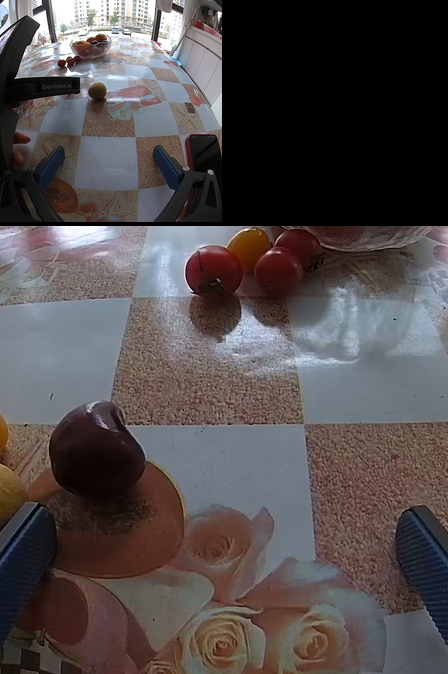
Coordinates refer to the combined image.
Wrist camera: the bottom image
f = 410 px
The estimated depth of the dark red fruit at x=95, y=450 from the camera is 10.7 cm.
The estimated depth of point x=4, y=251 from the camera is 18.4 cm.
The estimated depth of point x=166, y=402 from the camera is 13.8 cm.
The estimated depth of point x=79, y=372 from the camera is 14.4 cm.
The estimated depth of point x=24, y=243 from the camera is 18.6 cm.
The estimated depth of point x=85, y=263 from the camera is 17.6 cm.
